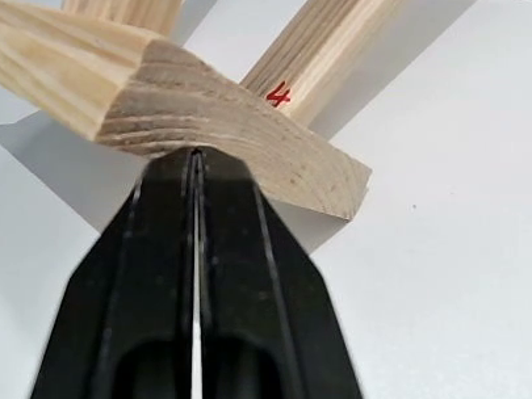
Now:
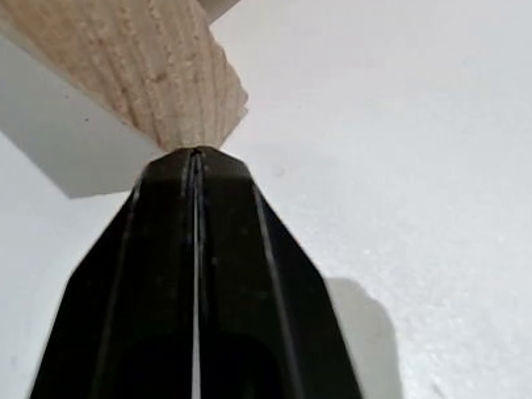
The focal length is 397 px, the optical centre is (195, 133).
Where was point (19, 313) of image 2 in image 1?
out of view
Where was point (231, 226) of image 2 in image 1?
on the gripper
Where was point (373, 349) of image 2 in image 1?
out of view
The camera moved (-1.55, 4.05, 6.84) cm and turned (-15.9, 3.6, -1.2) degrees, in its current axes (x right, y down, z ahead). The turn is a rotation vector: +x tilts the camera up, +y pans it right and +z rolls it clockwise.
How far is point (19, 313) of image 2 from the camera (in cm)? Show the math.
Match in image 1: out of view, so can't triangulate
Estimated depth ≈ 9.4 cm
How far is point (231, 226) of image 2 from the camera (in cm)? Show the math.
Match in image 1: it moves with the camera, so can't triangulate
Estimated depth ≈ 7.0 cm
